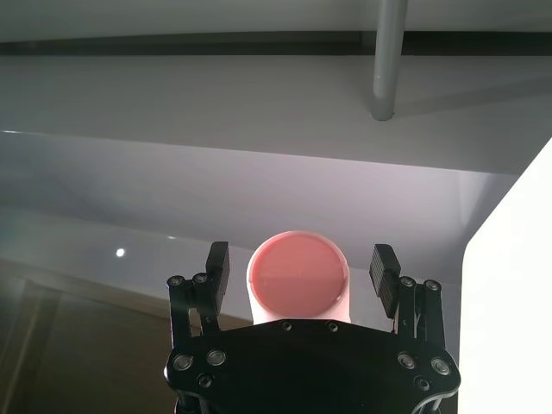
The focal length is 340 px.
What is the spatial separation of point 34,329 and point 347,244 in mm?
1129

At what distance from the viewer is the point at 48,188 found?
3.885ft

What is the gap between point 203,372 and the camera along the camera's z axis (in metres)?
0.103

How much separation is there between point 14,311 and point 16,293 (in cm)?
6.9

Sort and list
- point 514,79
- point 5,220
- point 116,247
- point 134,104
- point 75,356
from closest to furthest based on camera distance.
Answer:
point 514,79 → point 134,104 → point 75,356 → point 116,247 → point 5,220

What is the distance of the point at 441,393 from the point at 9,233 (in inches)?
69.43

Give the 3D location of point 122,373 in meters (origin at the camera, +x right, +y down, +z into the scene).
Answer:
(-0.492, 0.514, 1.062)

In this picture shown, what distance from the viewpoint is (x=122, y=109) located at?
3.002 ft

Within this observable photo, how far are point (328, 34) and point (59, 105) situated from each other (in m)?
0.796

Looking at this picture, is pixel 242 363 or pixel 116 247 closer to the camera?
pixel 242 363

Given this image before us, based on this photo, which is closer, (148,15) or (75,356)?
(148,15)

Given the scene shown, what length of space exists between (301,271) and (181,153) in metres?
0.725

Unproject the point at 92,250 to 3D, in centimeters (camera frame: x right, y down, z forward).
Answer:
(-71.0, 15.2, 129.4)

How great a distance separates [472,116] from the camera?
714mm

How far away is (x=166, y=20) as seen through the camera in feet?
3.153

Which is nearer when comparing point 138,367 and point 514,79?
point 514,79

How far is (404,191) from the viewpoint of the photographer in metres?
0.730

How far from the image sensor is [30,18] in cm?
107.5

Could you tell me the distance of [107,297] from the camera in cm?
118.8

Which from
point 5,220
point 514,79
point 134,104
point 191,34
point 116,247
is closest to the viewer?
point 514,79

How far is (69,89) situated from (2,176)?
467 millimetres

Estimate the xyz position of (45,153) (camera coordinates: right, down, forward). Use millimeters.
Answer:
(-680, -166, 984)

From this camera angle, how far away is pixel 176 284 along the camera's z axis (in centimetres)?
14.7
